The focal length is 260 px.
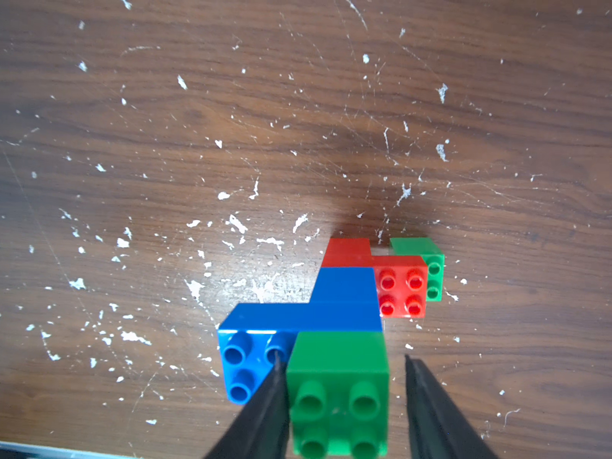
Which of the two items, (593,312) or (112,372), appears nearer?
(593,312)

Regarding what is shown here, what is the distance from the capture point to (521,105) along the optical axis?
0.533 ft

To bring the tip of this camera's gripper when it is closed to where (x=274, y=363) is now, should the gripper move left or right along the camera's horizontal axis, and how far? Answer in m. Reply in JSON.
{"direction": "left", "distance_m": 0.025}

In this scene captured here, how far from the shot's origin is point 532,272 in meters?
0.186

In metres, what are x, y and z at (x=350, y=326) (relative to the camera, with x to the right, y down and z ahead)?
(0.017, 0.033, 0.093)

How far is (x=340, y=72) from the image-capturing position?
0.593ft

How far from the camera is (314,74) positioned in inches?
7.25

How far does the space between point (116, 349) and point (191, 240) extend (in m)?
0.134

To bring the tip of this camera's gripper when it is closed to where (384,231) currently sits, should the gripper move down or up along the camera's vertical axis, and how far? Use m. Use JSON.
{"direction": "up", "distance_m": 0.049}

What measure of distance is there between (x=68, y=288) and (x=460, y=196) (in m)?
0.345

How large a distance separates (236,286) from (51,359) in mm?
204

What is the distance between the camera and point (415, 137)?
0.181 metres

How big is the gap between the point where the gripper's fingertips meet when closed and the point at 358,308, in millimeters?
25

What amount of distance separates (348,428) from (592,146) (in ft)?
0.778

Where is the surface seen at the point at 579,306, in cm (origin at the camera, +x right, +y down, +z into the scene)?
(22.7, 6.0, 18.4)

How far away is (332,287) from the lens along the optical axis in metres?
0.124

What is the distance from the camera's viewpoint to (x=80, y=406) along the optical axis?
0.294 metres

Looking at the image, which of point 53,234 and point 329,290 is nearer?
point 329,290

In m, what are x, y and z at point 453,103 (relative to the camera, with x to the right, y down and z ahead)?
(0.105, -0.083, 0.171)

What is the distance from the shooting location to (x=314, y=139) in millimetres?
194

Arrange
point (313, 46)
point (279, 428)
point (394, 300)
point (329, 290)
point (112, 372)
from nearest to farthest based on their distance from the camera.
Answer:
point (279, 428)
point (329, 290)
point (394, 300)
point (313, 46)
point (112, 372)

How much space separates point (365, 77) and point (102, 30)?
0.188 metres

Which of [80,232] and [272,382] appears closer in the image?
[272,382]

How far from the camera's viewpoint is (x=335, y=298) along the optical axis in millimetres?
114

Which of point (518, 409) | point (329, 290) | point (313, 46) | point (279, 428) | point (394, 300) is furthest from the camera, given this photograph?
point (518, 409)

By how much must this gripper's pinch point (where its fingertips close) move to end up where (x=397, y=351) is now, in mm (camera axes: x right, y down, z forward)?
(69, 52, 129)

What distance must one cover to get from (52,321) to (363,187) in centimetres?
30.9
